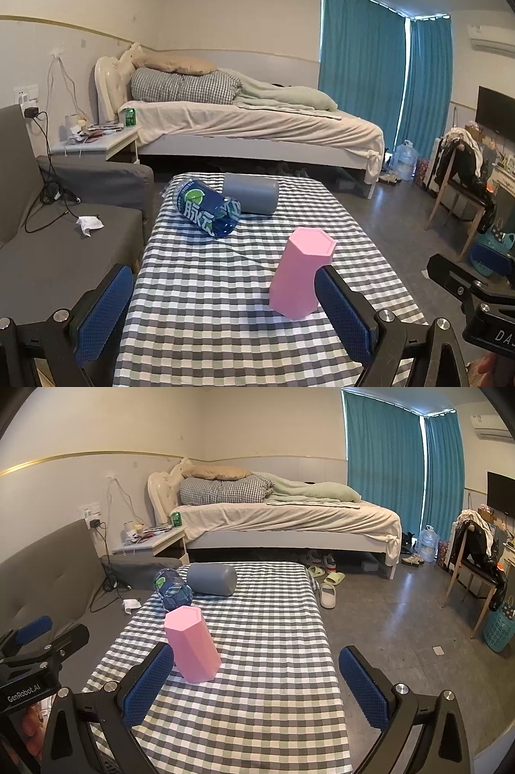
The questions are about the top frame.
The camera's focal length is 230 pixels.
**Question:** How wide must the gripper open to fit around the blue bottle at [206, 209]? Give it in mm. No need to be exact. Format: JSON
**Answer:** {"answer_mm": 62}

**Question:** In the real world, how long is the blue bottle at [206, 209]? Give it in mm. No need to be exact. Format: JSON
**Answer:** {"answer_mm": 112}

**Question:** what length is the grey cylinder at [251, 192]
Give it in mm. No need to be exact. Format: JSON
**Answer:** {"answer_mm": 103}

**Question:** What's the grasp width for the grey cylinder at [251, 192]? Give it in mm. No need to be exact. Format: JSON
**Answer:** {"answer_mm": 70}

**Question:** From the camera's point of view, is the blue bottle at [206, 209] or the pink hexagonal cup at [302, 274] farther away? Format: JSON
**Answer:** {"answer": "blue bottle"}

